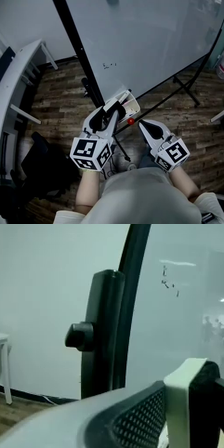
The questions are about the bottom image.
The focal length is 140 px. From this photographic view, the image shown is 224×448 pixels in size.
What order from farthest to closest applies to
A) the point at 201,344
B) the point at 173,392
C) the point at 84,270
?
the point at 84,270
the point at 201,344
the point at 173,392

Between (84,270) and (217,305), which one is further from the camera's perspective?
(84,270)

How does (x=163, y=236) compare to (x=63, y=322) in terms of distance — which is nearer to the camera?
(x=163, y=236)

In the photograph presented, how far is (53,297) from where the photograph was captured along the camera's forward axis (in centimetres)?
155.6

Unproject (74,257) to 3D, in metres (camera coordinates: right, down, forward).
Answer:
(-0.457, -0.811, 1.494)

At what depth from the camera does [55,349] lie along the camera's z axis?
166.0 cm

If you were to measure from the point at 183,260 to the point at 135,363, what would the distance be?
0.530 ft

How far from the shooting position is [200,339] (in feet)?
0.785

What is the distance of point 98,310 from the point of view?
11.8 centimetres

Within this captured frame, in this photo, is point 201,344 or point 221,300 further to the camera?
point 221,300

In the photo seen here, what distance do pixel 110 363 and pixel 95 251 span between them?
1.684 meters

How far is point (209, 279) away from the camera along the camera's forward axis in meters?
0.231

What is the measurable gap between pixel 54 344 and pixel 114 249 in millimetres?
1225

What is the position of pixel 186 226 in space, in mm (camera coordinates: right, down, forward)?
(98, -175, 159)

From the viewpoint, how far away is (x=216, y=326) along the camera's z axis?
0.294 meters

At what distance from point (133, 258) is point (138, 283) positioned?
2.6 cm

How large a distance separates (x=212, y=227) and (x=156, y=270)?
0.248 m

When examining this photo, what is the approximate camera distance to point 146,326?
0.510 feet

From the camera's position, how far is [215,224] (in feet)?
0.704

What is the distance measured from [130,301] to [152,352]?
0.230ft

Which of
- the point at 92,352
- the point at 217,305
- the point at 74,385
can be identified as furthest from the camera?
the point at 74,385

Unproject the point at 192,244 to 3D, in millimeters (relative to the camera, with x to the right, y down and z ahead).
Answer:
(120, -156, 176)

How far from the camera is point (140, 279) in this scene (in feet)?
0.456
